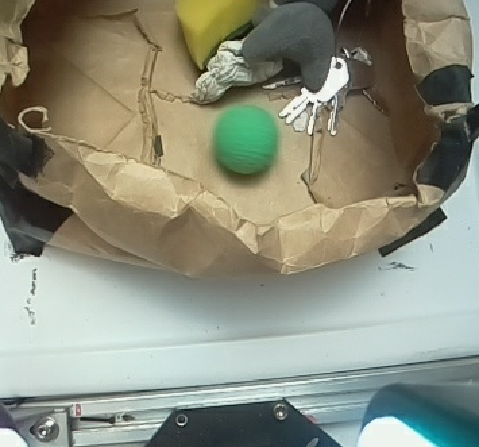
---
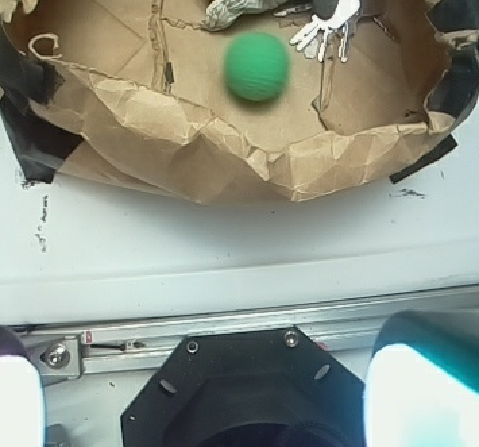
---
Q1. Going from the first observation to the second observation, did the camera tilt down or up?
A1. down

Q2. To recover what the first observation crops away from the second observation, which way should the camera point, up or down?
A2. down

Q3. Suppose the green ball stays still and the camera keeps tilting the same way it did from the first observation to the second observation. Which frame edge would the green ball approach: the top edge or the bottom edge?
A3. the top edge

